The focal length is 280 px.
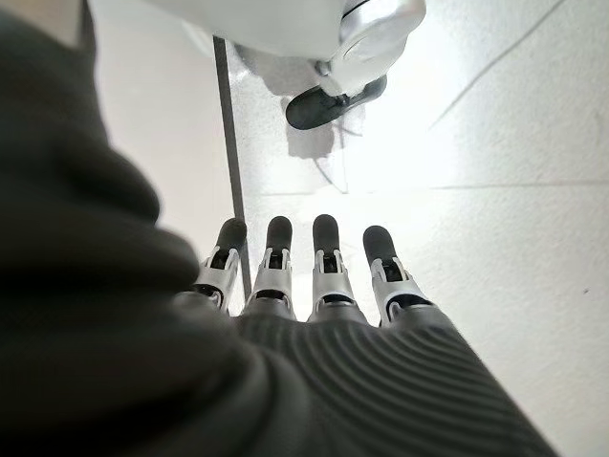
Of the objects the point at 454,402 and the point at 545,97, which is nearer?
the point at 454,402

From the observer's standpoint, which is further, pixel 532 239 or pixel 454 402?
pixel 532 239

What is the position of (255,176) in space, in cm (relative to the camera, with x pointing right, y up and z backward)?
(-10.5, 11.3, -60.2)

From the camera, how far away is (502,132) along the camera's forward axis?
1.612ft

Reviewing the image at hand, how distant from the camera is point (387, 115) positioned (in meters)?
0.520

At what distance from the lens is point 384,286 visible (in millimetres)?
97

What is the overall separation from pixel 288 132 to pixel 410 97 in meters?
0.224

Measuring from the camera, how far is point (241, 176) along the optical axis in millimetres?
606

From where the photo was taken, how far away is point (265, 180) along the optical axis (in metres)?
0.602

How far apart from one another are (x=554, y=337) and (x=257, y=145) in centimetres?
65.7

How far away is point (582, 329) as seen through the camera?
1.726ft

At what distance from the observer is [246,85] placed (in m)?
0.570

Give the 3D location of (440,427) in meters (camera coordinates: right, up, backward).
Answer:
(0.024, -0.035, -0.051)

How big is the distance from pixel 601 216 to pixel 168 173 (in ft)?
2.184

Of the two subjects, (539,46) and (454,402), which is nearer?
(454,402)

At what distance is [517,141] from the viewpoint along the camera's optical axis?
0.490 m

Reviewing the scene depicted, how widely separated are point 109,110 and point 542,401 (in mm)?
836

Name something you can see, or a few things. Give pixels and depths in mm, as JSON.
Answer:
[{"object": "pale floor", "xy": [514, 190], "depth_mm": 506}]
